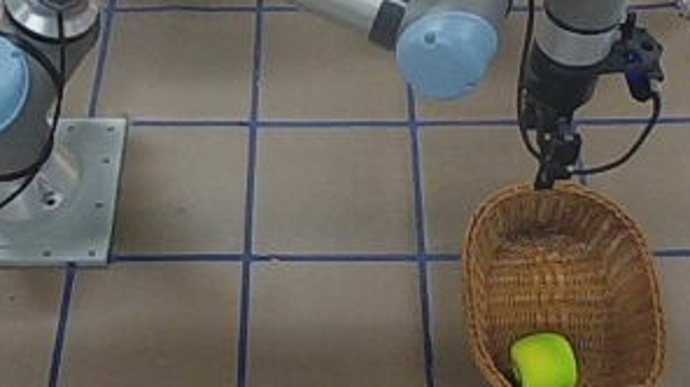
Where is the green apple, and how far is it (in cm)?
(544, 364), 100.0 cm
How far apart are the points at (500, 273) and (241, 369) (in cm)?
36.5
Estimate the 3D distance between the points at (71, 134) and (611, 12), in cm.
80.3
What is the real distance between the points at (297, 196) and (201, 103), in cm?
23.3
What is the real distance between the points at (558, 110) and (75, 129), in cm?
72.7
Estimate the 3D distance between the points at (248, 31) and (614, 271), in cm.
69.7
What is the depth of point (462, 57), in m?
0.690
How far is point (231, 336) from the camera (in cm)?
112.2
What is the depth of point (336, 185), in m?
1.248
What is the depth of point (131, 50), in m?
1.374
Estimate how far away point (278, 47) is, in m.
1.383
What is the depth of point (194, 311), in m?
1.145
